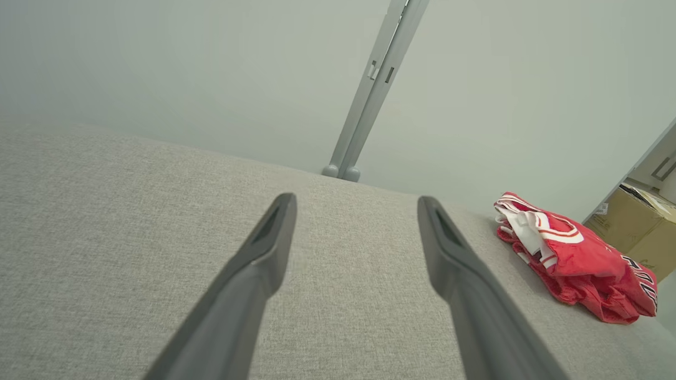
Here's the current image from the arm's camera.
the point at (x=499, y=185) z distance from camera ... 33.2 in.
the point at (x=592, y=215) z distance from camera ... 39.3 in.
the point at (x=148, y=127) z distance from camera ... 22.9 in.
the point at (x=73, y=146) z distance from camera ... 11.5 in.
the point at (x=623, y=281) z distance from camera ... 13.5 in.
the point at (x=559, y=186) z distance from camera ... 34.7 in.
